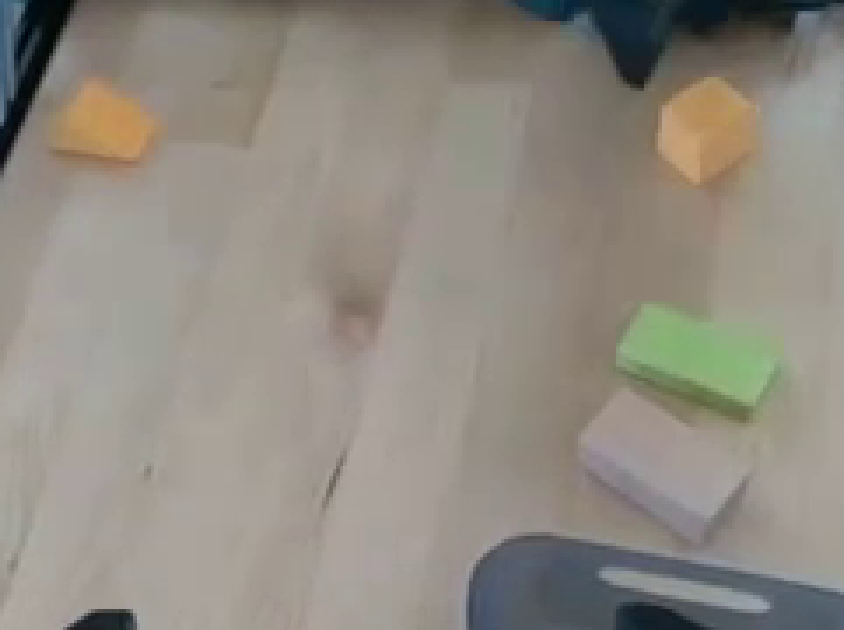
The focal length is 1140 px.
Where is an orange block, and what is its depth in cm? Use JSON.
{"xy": [712, 120], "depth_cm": 51.1}
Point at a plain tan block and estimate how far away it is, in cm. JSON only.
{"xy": [656, 460], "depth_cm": 46.7}
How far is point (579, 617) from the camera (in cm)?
45.6
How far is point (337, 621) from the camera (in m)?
0.483
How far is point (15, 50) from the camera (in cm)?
66.1
